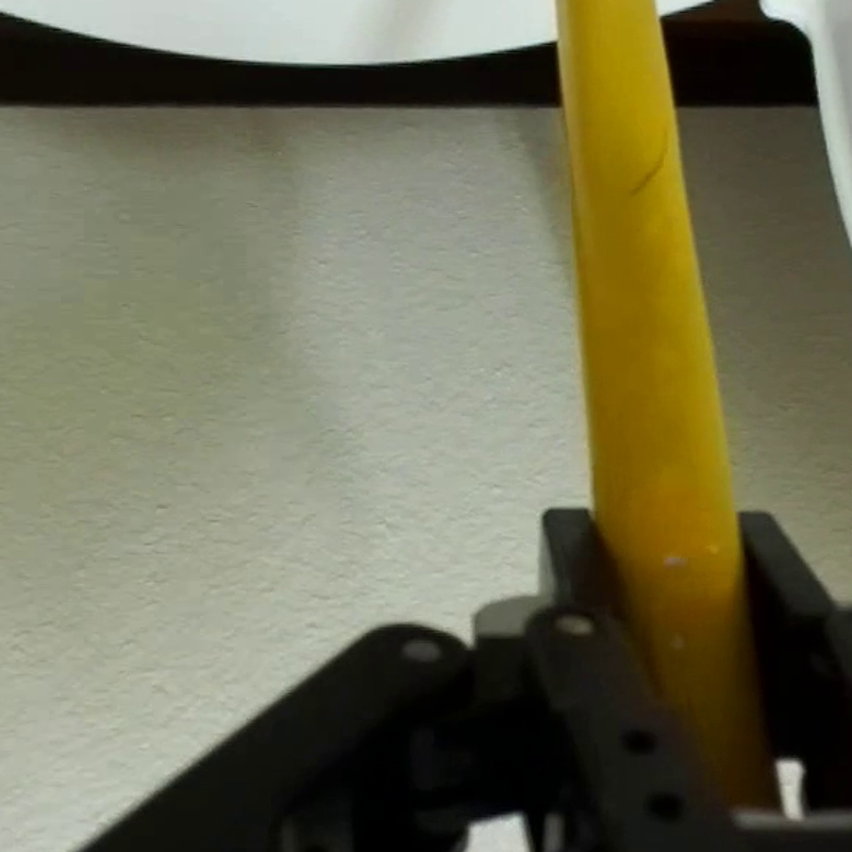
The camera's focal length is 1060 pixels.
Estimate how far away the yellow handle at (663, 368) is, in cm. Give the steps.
True size ≈ 2.0 cm
Edge pixels: (584, 380), (713, 362)
Size in the image = √((713 - 584)² + (380 - 362)²) = 130 px
Distance from the camera = focal length × true size / size in the image = 1060 × 2.0 / 130 = 16.3 cm
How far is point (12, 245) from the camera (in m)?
0.774
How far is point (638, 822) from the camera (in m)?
0.086
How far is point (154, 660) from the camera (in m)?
0.626
